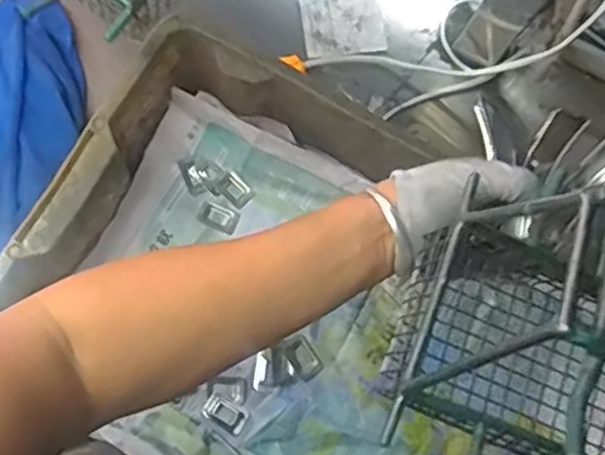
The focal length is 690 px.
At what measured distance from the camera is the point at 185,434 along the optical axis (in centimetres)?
62.2

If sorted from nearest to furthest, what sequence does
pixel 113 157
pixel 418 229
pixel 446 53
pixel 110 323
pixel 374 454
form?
pixel 110 323 < pixel 418 229 < pixel 113 157 < pixel 374 454 < pixel 446 53

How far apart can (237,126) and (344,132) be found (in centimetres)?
11.2

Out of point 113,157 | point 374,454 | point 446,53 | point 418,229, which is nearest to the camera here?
point 418,229

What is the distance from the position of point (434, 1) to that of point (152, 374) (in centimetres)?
61.1

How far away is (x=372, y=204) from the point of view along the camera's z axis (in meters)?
0.42

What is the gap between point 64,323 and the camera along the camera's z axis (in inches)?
13.79

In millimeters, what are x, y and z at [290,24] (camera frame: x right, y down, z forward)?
(-15, -244, 832)

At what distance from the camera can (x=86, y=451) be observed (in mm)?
533

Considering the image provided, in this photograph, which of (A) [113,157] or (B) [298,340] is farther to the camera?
(B) [298,340]

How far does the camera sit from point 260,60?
0.62m

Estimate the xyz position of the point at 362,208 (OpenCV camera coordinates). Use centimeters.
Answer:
(3.6, -1.2, 42.4)

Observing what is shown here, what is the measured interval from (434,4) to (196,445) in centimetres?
55.4

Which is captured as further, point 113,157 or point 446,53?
point 446,53

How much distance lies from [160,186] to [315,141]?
0.533 ft

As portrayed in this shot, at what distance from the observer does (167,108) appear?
696mm

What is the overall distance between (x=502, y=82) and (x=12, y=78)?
21.26 inches

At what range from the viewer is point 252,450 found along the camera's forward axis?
639 millimetres

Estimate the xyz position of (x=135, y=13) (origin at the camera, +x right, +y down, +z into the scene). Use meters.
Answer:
(-0.109, -0.140, 0.443)

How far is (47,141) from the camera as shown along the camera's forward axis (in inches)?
26.95

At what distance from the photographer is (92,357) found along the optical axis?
35.0 centimetres

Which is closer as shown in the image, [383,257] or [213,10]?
[383,257]

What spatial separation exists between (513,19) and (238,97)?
1.122ft
